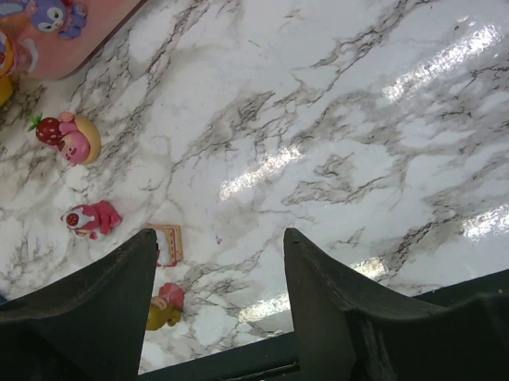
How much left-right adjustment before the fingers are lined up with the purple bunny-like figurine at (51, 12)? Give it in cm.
16.7 cm to the left
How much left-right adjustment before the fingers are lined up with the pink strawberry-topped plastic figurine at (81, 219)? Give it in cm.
15.3 cm to the left
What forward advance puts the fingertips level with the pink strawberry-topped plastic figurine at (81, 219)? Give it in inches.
about 5.6 in
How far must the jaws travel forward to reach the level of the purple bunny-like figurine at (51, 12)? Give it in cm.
about 27.3 cm
